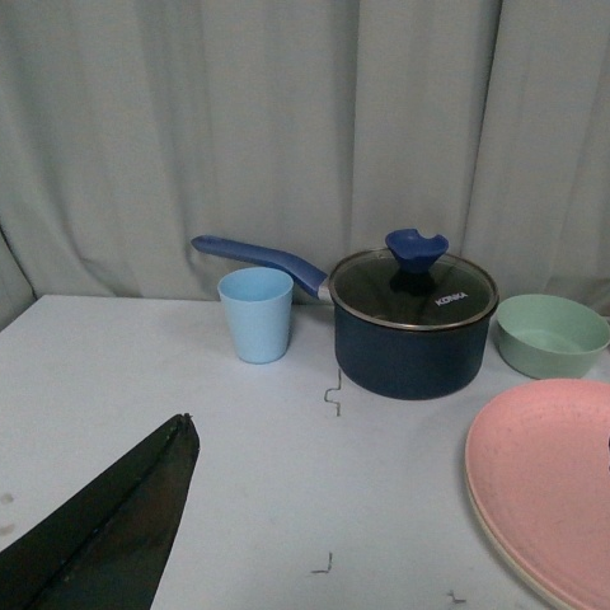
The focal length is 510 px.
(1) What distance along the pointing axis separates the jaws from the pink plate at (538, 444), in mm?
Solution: Around 242mm
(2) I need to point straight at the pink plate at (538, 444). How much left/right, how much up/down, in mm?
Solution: 156mm to the right / 246mm down
